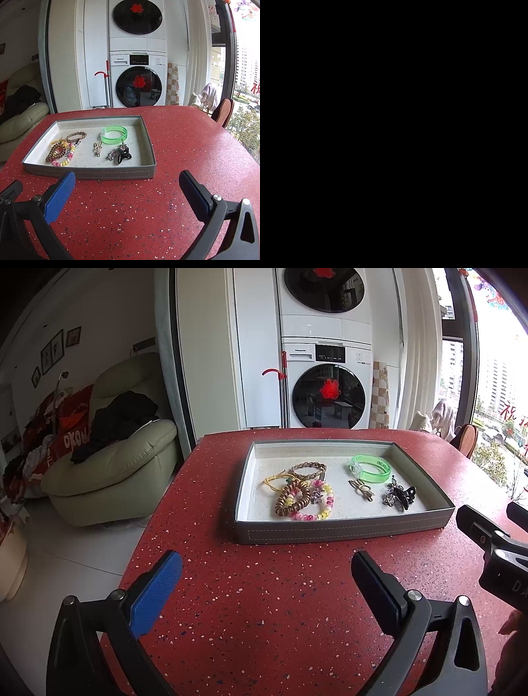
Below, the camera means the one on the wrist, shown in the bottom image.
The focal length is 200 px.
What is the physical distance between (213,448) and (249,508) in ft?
0.80

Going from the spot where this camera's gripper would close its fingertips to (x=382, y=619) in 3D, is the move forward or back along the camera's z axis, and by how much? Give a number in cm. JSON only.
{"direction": "back", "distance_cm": 6.6}

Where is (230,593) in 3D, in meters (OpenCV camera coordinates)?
(-0.034, 0.096, 0.176)

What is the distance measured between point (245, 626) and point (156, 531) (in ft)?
0.58

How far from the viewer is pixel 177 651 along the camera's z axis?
12.5cm

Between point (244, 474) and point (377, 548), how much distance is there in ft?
0.64

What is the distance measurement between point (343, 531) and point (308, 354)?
119.1 cm

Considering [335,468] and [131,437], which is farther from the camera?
[131,437]

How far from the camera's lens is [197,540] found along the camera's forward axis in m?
0.23

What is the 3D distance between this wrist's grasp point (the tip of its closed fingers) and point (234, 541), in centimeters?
10.8

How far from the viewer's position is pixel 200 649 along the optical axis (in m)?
0.13

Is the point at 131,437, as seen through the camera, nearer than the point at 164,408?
Yes

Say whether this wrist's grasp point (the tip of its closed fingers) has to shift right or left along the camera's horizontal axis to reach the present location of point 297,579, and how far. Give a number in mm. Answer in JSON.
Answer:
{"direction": "right", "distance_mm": 30}

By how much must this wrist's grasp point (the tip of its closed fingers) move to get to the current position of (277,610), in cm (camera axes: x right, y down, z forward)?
(1.0, 6.9, 2.9)

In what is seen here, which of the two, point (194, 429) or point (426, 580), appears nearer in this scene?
point (426, 580)

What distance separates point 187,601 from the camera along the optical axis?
0.17 metres

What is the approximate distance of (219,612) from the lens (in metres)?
0.16

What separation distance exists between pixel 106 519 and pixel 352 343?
1785 millimetres

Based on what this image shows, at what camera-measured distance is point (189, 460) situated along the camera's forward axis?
0.41 m

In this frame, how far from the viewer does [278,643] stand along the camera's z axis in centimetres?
13.3

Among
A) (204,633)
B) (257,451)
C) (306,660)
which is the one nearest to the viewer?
(306,660)

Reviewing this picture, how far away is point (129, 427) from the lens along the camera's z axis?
88.4cm

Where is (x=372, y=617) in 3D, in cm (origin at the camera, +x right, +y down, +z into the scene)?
(9.5, 11.1, 13.9)

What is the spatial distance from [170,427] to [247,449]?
29.29 inches

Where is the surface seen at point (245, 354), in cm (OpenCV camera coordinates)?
(-12.5, -85.3, 102.9)

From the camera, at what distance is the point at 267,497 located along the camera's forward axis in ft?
0.93

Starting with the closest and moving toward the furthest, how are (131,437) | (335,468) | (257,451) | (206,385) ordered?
(335,468)
(257,451)
(131,437)
(206,385)
